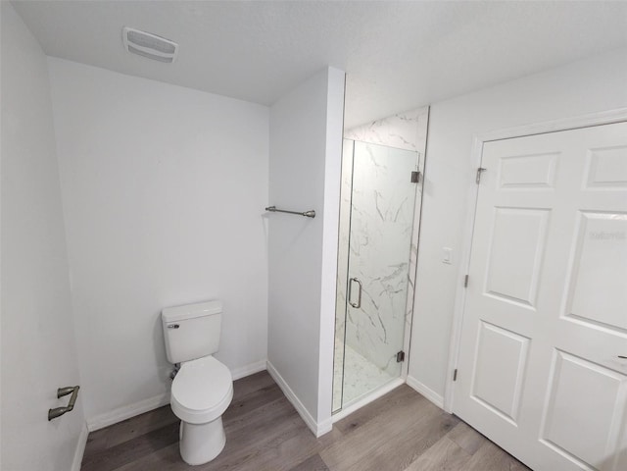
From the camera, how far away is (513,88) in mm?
1543

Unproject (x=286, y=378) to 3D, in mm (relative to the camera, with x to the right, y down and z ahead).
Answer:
(-218, 1155, 2131)

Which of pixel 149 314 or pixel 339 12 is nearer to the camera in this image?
pixel 339 12

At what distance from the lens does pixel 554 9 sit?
1004 millimetres

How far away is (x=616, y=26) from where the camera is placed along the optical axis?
42.1 inches

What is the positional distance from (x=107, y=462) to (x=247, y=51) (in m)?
2.44

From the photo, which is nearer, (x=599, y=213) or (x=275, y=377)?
(x=599, y=213)

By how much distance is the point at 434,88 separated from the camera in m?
1.73

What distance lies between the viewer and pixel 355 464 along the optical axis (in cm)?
157

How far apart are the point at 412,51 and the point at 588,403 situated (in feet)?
6.56

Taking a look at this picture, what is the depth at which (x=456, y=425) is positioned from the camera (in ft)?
6.10

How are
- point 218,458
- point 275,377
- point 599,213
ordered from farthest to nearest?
point 275,377 > point 218,458 > point 599,213

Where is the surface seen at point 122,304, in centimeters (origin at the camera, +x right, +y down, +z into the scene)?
(-128, 46, 176)

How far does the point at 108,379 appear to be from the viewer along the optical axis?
1774 mm

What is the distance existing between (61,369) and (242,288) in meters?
1.14

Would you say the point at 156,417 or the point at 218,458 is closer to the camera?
the point at 218,458

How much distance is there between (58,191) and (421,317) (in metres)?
2.58

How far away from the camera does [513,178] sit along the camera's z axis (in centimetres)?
157

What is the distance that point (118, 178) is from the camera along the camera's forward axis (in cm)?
167

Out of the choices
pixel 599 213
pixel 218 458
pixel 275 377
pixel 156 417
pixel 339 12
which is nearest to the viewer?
pixel 339 12

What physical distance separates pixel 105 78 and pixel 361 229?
191 cm

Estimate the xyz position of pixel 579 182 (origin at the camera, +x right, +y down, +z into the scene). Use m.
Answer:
(1.35, -0.27, 1.33)

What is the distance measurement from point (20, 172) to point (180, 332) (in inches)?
48.5
